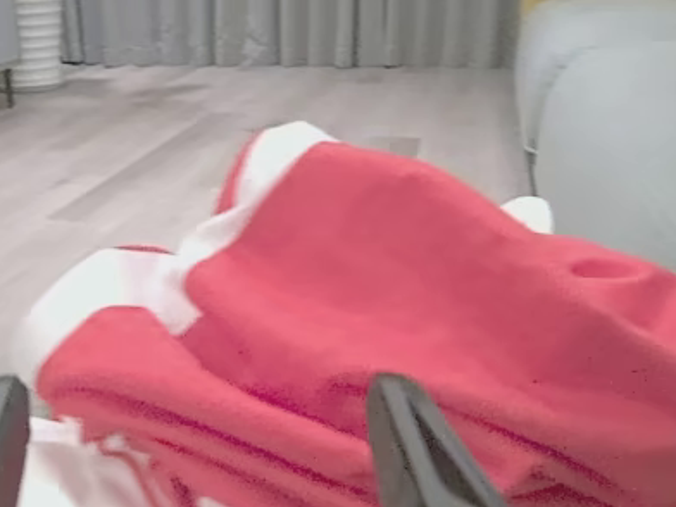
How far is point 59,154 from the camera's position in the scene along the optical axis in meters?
2.317

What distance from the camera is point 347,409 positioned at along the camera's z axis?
0.224 metres

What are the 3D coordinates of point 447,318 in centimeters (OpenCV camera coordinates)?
(2.9, 1.8, 23.6)

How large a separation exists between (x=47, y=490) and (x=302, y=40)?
3.755 metres

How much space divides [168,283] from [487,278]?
93 mm

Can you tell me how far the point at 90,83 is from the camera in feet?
11.235

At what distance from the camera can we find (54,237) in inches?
65.94

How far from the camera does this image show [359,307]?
0.790 feet

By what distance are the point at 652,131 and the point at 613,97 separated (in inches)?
9.58

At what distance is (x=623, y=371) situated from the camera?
0.707 feet

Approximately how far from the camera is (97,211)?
1858mm

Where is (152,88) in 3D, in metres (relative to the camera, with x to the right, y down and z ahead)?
(-0.734, -0.650, 3.336)

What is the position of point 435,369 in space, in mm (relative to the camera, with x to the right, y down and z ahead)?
(24, 30, 219)

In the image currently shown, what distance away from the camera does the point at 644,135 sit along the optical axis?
0.969 meters

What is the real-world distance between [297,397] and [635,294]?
0.138 metres

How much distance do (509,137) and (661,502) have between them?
7.835ft

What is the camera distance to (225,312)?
0.784ft
